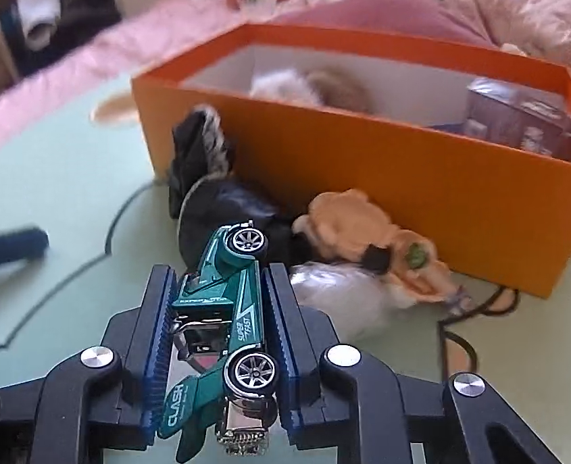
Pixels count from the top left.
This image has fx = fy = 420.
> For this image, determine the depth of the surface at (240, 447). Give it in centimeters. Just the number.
8.1
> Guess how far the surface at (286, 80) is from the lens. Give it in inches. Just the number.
9.5
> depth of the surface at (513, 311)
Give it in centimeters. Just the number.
16.0
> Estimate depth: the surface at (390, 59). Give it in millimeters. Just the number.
249
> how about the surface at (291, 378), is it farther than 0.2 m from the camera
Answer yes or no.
no
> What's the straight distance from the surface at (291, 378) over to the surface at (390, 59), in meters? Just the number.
0.231
